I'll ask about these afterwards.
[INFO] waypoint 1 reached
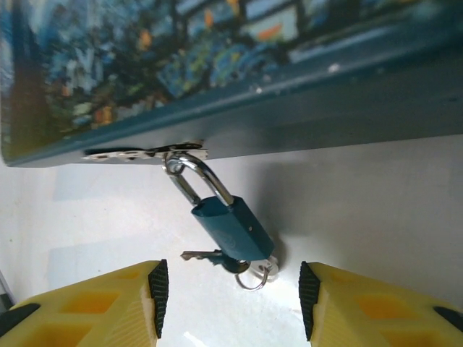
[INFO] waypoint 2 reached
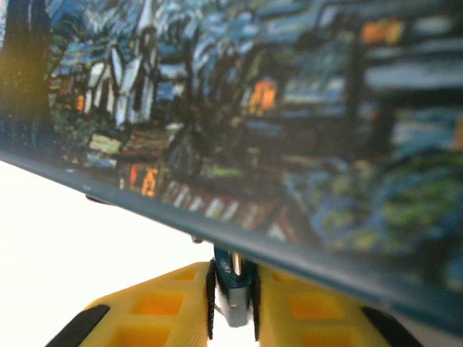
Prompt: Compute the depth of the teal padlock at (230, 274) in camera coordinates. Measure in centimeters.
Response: 7.7 centimetres

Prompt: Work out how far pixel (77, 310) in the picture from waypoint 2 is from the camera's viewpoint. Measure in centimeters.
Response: 18.3 centimetres

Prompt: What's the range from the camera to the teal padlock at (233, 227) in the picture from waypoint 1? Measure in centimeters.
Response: 9.7 centimetres

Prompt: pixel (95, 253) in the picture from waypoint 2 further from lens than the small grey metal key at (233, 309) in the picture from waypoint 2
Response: yes

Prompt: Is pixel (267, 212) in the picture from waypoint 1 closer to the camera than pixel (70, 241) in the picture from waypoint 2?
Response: yes

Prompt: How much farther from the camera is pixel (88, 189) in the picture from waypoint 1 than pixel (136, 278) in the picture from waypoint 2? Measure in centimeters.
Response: 9.1 centimetres

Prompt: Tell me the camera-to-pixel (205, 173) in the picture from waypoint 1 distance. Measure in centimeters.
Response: 8.7 centimetres

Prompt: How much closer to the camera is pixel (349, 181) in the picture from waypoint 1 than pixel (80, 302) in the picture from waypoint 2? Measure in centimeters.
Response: 8.5 centimetres

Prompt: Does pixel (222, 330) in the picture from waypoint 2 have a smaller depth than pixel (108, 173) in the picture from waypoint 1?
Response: yes

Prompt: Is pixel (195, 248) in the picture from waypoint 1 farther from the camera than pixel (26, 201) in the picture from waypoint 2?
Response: no

